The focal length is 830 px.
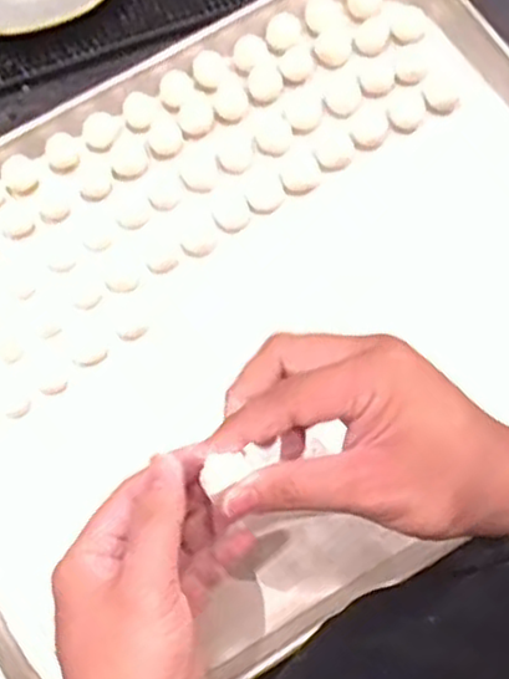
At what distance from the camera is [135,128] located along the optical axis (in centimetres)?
55.7

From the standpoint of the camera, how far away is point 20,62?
0.573 m

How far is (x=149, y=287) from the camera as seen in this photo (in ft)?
1.739

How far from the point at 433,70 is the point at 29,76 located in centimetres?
26.7

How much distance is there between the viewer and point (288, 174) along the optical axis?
558mm

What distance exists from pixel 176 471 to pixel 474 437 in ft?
0.424

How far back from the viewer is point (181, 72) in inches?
22.28

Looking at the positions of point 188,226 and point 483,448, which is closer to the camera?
point 483,448

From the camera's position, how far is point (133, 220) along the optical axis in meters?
0.547

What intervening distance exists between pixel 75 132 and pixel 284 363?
257mm

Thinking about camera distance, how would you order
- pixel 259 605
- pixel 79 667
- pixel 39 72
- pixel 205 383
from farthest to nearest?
pixel 39 72
pixel 205 383
pixel 259 605
pixel 79 667

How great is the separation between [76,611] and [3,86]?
1.229ft

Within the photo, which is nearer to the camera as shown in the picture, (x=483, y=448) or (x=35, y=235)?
(x=483, y=448)

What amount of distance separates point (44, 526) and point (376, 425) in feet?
0.726

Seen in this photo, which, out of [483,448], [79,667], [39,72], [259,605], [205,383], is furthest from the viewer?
[39,72]

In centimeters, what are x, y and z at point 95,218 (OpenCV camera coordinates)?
(-10.3, -7.7, 54.3)

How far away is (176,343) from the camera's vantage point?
0.519 metres

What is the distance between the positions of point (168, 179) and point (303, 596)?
0.911 ft

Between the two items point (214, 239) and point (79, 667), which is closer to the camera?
point (79, 667)

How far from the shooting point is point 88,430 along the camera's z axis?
1.639 ft

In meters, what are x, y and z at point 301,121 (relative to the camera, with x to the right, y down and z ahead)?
(0.029, -0.140, 0.570)

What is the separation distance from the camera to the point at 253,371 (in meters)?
0.394

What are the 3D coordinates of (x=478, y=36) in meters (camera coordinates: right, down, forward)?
(0.143, -0.193, 0.584)
